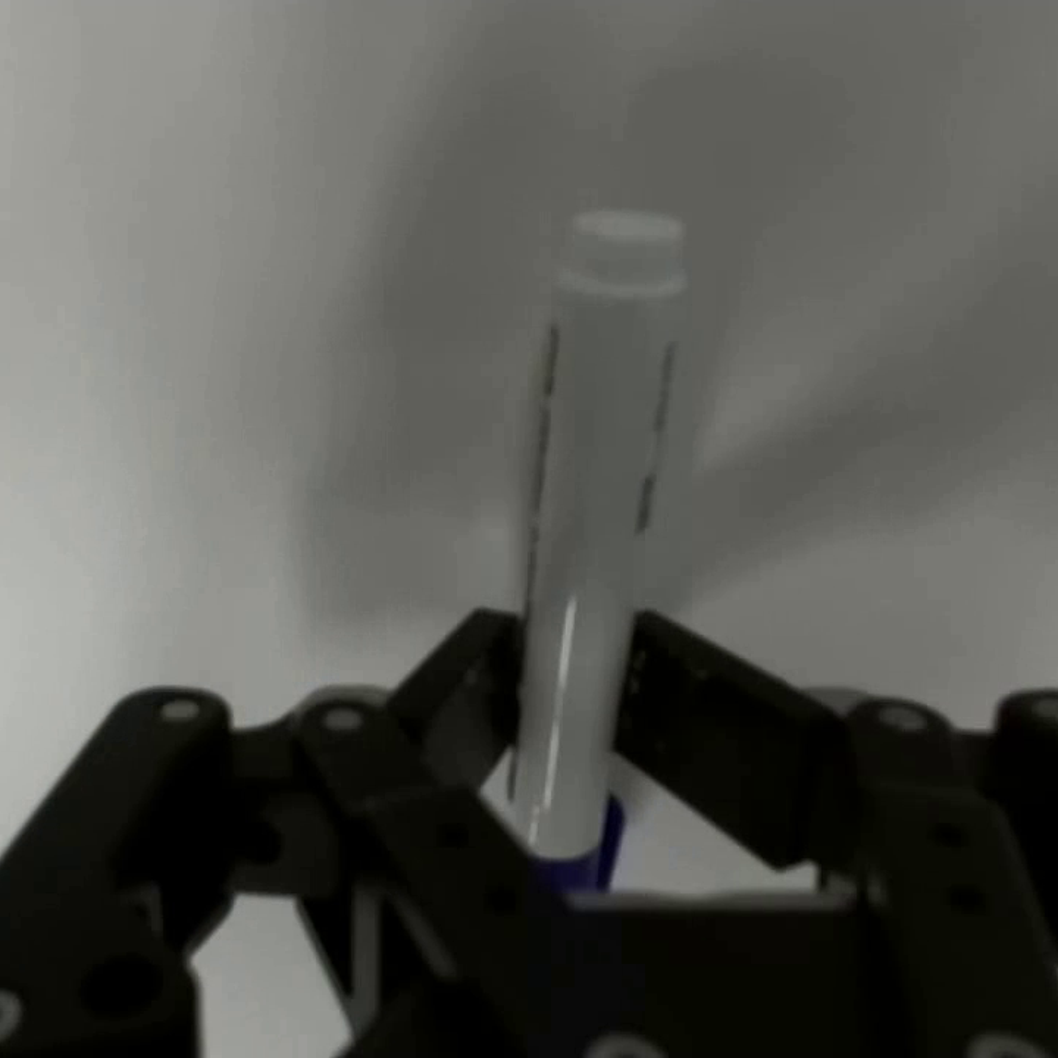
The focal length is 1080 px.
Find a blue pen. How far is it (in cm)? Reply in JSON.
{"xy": [589, 545], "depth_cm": 14.5}
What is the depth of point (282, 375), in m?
0.163
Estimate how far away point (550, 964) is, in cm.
7.9
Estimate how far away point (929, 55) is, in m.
0.139
